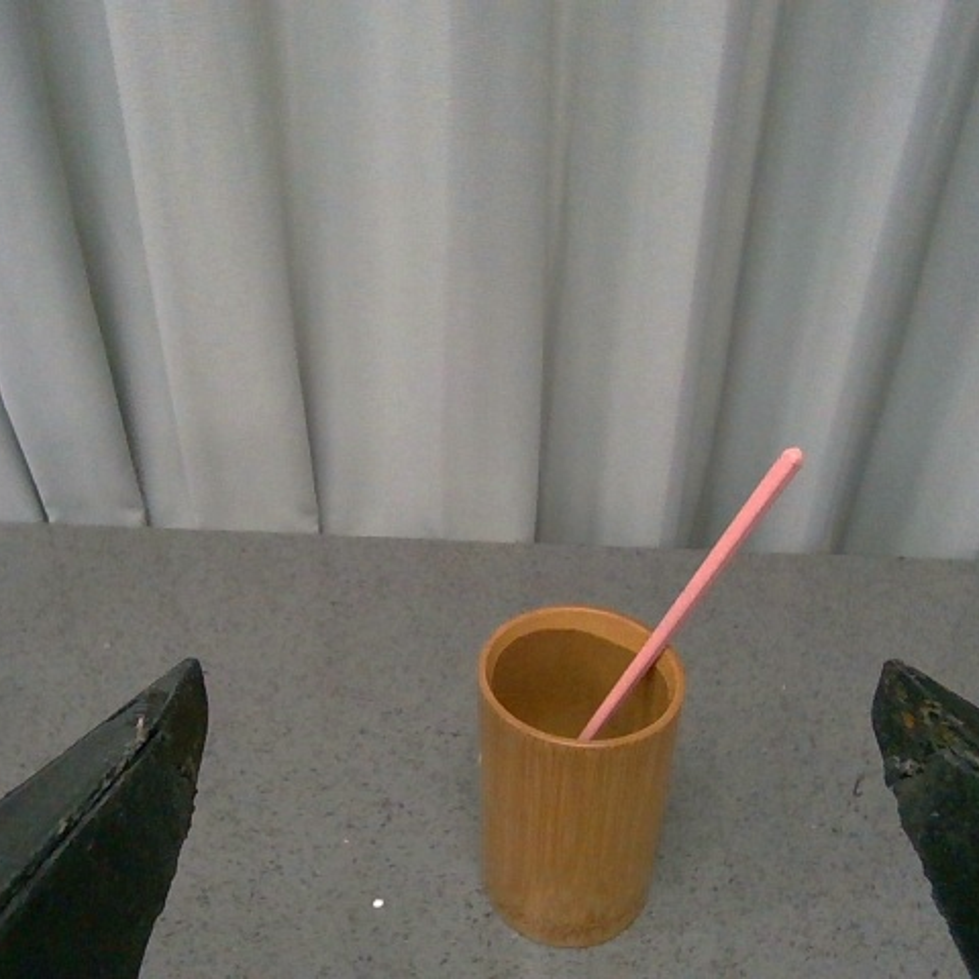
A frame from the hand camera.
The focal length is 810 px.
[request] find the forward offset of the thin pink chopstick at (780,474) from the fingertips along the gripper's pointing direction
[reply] 185 mm
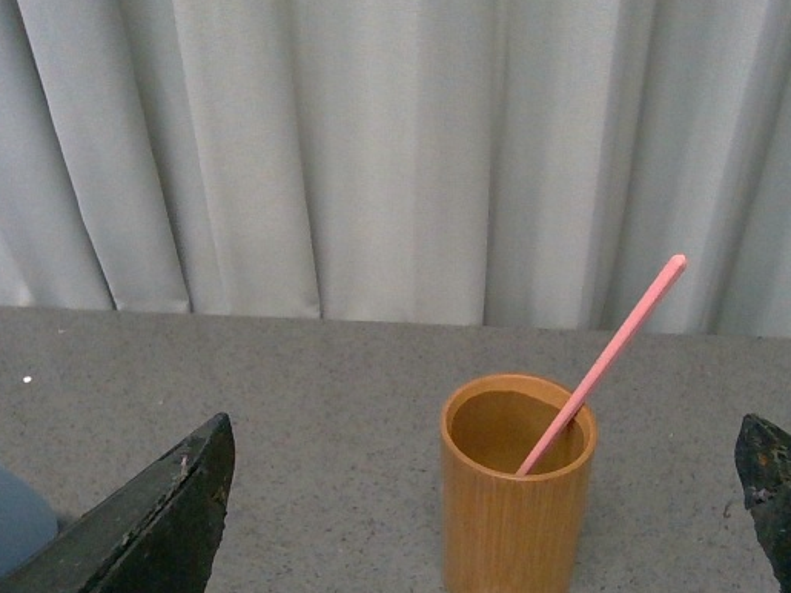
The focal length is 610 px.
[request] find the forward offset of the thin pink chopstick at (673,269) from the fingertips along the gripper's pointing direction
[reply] 184 mm
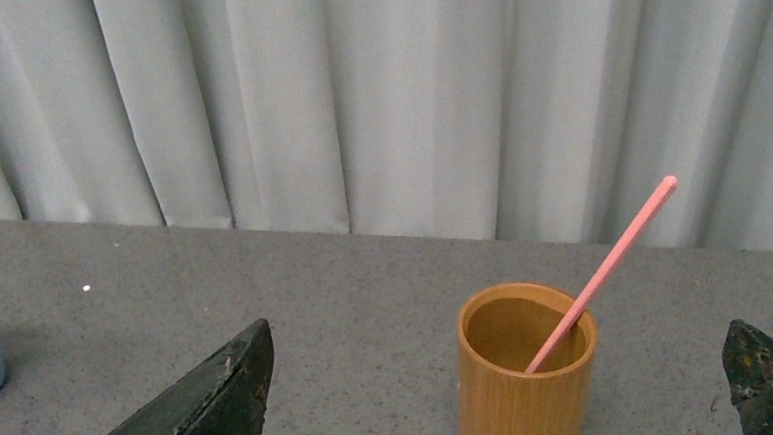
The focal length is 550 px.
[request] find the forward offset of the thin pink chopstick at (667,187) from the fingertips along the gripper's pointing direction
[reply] 186 mm
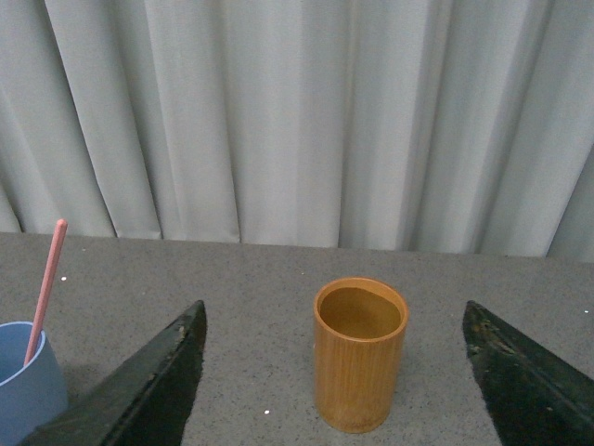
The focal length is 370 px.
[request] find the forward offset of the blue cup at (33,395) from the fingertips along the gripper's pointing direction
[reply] 121 mm
